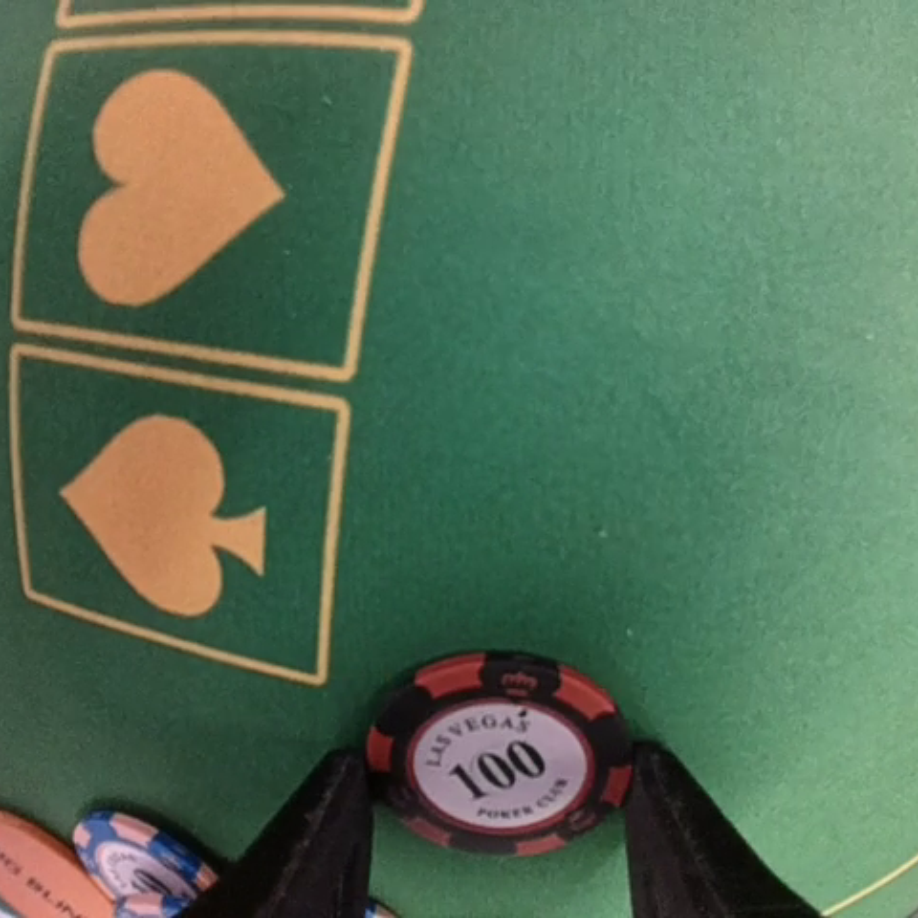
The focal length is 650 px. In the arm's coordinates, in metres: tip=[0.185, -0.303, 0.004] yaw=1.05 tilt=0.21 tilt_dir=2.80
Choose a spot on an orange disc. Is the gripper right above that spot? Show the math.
Orange disc: at (29, 865)
Where the gripper would land: (499, 780)
Gap right in the picture ≈ -0.110 m
Gap up in the picture ≈ -0.047 m
Picture right, in the arm's axes = (cos(yaw), sin(yaw)) = (cos(1.05), sin(1.05)) = (0.498, 0.867)
Picture up, in the arm's axes = (-sin(yaw), cos(yaw)) = (-0.867, 0.498)
Move = gap right * picture right + gap up * picture up = -0.110 * (0.498, 0.867) + (-0.047) * (-0.867, 0.498) = (-0.014, -0.119) m
New position = tip + move = (0.185, -0.303) + (-0.014, -0.119) = (0.171, -0.422) m
Length of the move = sqrt((-0.014)^2 + (-0.119)^2) = 0.120 m
Lined up (within 0.02 m)? 0.120 >= 0.02, so no
